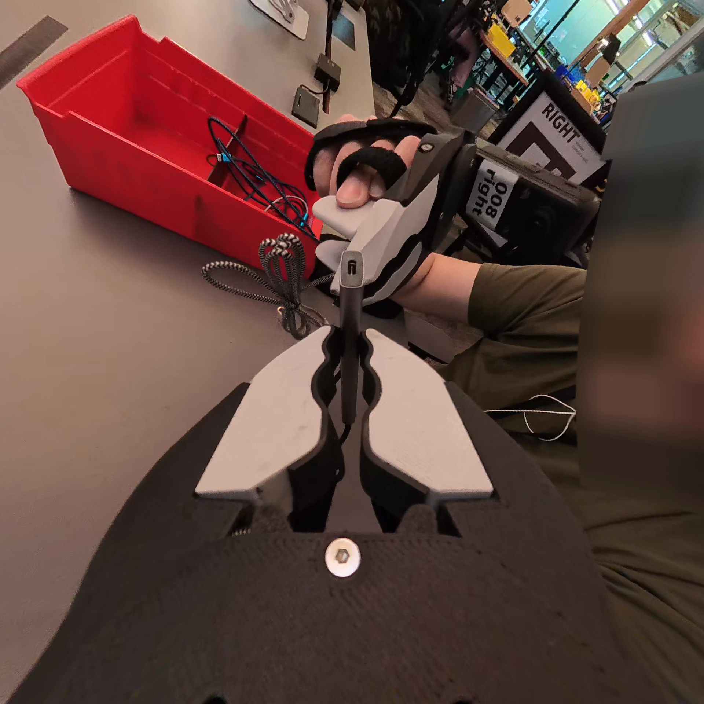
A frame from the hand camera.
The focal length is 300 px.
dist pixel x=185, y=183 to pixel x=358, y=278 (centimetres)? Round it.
30 cm
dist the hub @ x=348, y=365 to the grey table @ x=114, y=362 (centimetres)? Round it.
27 cm
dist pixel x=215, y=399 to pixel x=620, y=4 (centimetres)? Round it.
752 cm
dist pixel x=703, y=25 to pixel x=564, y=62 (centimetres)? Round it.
150 cm
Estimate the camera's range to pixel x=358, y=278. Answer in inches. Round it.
4 in
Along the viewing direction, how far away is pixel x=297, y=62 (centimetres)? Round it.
81 cm
